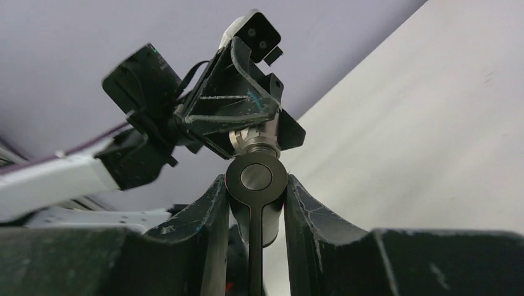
Camera distance of the stubby fitting at pixel [255, 139]?
A) 6.5 centimetres
B) 28.5 centimetres
C) 17.4 centimetres
D) 10.7 centimetres
C) 17.4 centimetres

Measure the sideways offset of the stubby fitting at pixel [255, 139] from the jaws.
0.2 centimetres to the left

